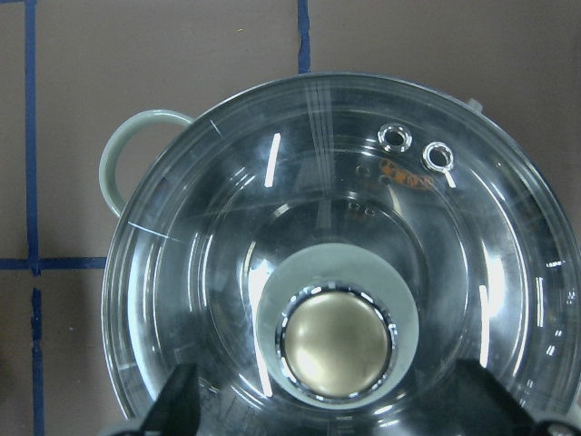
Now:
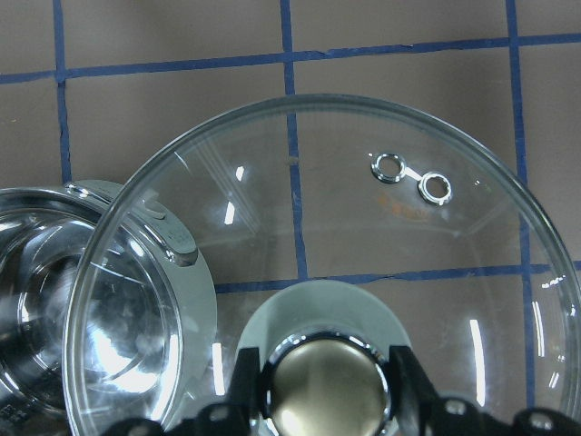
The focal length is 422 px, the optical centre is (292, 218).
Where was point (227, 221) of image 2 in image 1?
hidden
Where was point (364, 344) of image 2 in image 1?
moved
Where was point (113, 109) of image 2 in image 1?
[371, 16]
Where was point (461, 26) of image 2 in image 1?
out of view
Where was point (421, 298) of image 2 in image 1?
out of view
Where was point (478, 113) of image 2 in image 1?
out of view
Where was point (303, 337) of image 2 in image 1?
moved
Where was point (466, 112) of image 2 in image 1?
out of view
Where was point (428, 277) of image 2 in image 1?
out of view
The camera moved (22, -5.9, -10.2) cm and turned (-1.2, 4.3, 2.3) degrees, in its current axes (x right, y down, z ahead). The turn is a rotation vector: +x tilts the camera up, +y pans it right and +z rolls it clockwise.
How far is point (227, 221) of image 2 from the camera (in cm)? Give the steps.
In image 1: hidden, so can't triangulate
Estimated depth ≈ 43.1 cm
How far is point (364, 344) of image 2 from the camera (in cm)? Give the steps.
In image 1: it moved, so can't triangulate
Estimated depth ≈ 14.0 cm
